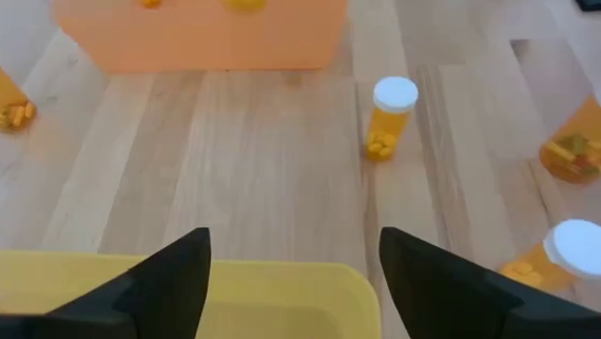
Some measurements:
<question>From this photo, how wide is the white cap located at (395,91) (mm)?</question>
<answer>26 millimetres</answer>
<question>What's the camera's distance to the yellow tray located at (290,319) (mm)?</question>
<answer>207 millimetres</answer>
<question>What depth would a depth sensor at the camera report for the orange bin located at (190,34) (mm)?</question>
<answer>287 millimetres</answer>
